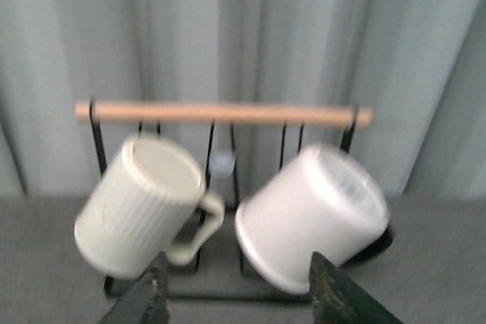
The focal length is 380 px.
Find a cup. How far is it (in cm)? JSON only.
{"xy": [152, 188], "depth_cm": 26.7}
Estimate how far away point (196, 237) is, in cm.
34.4
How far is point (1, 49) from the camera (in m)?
0.411
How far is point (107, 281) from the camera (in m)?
0.385
